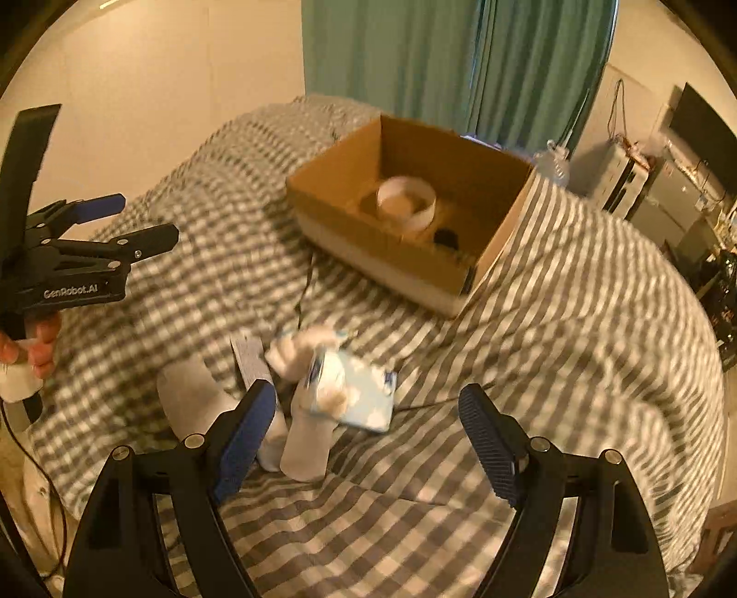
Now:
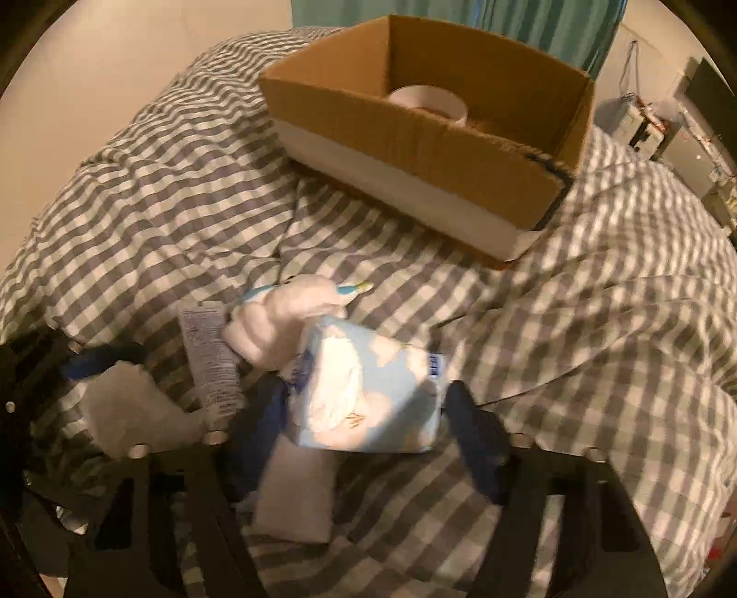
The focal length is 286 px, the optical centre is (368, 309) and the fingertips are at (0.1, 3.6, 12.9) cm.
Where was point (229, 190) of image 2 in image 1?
[263, 260]
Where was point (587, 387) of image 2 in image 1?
[494, 394]
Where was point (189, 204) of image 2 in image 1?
[237, 269]
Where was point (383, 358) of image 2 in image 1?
[357, 368]
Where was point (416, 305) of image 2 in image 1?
[388, 345]
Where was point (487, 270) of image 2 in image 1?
[441, 321]
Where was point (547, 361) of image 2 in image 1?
[468, 379]
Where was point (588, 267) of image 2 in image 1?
[513, 317]
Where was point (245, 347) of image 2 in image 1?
[278, 364]
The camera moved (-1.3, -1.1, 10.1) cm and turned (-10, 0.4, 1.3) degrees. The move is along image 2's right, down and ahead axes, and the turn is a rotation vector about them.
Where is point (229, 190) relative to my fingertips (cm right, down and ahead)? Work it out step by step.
Match in image 1: (263, 260)
Lens distortion: too large to triangulate
Depth ~ 19.8 cm
Right of the camera ~ -11.3 cm
Down from the camera ~ -9.7 cm
From the fingertips = (right, down, depth) - fingertips = (-11.3, -9.7, 19.8) - (0.1, 3.6, 12.9) = (-11.4, -13.3, 6.9) cm
Would the fingertips close on that exact spot? no
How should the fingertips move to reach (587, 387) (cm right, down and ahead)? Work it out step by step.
Match in image 1: (494, 394)
Lens distortion: too large to triangulate
Depth ~ 10.9 cm
Right of the camera ~ 11.2 cm
Down from the camera ~ 4.0 cm
From the fingertips = (right, down, depth) - fingertips = (11.2, 4.0, 10.9) - (0.1, 3.6, 12.9) = (11.1, 0.4, -2.0) cm
Would the fingertips close on that exact spot? no
